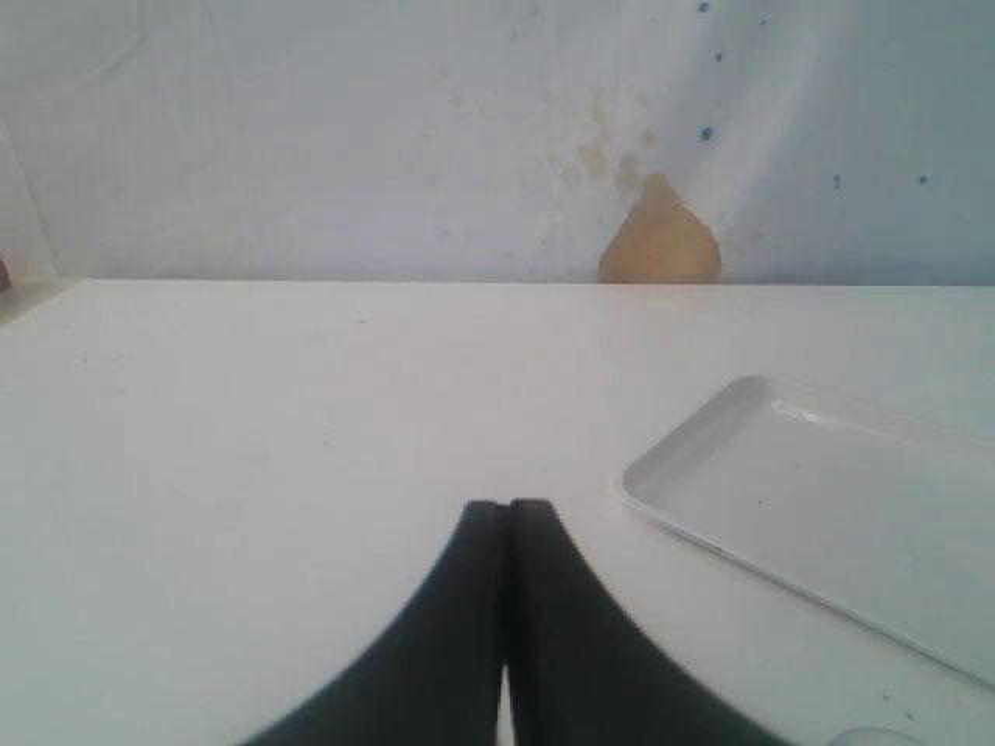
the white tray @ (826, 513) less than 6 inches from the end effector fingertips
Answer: No
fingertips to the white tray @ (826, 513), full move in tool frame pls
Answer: 7.0 inches right, 6.4 inches down and 10.1 inches forward
